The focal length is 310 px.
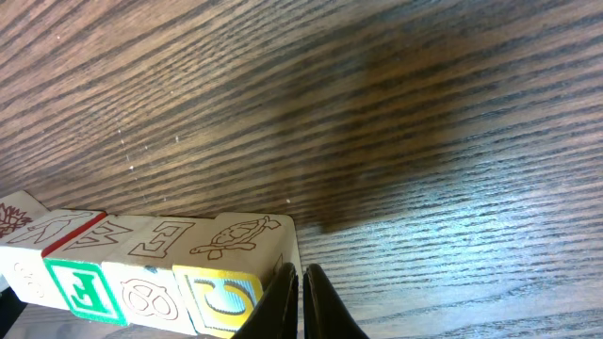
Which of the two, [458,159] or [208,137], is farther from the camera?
[208,137]

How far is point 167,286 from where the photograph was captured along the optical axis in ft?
0.314

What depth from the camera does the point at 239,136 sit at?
0.102 m

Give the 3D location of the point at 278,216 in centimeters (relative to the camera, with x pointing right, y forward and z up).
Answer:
(-0.7, 11.0, -1.7)

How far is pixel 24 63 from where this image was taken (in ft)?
0.379

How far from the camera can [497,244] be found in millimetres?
92

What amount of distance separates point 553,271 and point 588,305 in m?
0.015

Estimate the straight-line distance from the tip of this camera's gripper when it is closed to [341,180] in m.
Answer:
0.034

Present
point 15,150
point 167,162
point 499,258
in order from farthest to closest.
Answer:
point 15,150
point 167,162
point 499,258

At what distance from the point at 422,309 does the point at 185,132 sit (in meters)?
0.106

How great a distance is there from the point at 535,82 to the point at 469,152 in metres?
0.022

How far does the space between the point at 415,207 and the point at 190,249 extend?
73 millimetres

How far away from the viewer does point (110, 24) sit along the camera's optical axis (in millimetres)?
99

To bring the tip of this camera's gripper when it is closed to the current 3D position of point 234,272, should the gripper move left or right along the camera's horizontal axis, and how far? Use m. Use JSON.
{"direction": "left", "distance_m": 0.018}

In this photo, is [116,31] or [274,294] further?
[116,31]

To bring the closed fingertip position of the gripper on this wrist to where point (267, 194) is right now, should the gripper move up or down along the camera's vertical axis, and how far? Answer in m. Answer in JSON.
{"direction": "up", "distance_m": 0.026}

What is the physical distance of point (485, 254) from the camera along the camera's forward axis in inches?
3.72

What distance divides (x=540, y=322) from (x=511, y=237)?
34mm

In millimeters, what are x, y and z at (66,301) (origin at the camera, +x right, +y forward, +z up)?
(-91, 119, -53)

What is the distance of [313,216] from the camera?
0.107 meters

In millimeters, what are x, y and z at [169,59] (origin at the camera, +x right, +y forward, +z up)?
(-42, 98, 35)

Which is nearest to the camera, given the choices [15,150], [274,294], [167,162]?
[274,294]

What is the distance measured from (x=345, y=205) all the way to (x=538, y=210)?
0.179 feet

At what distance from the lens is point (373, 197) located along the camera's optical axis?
0.319 ft

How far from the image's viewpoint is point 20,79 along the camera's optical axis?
120mm

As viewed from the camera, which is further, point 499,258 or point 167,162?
point 167,162

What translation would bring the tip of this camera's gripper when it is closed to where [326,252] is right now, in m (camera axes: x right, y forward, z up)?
(0.010, 0.017, 0.004)
